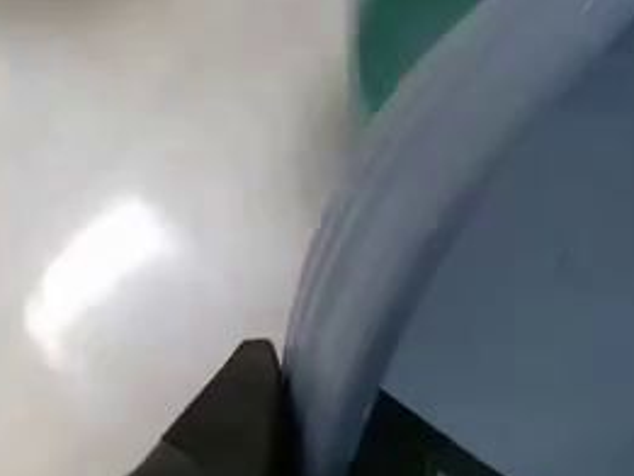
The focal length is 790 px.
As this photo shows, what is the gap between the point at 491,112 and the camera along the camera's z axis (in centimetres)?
7.3

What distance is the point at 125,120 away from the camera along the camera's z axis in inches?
11.98

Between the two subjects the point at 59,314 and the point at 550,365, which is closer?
the point at 550,365

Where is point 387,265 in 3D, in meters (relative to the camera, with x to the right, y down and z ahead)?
(0.006, 0.003, 0.073)

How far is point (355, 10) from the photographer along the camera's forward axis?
324mm

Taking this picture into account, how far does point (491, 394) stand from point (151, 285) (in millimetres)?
188

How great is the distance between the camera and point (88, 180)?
296 millimetres

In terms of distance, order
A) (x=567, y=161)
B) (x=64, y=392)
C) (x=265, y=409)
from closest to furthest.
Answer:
(x=265, y=409) < (x=567, y=161) < (x=64, y=392)

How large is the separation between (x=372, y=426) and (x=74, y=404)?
22.5cm

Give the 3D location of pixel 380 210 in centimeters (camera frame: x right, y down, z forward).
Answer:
(0.6, -0.3, 8.2)

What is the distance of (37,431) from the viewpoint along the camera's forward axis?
273mm

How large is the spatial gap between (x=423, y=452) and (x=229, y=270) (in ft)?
0.77

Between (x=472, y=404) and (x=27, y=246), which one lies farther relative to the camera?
(x=27, y=246)

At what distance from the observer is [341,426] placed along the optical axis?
0.239ft

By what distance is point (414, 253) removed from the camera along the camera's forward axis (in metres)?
0.07

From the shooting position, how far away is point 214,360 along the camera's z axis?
296 millimetres

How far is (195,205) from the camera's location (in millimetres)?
306

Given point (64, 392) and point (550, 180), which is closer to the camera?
point (550, 180)

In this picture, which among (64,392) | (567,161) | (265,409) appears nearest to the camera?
(265,409)

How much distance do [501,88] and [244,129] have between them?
0.25m

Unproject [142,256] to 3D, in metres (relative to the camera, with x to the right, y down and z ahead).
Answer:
(-0.068, 0.007, 0.297)

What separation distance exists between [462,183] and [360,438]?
2.6 centimetres

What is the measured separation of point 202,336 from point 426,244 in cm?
23.5
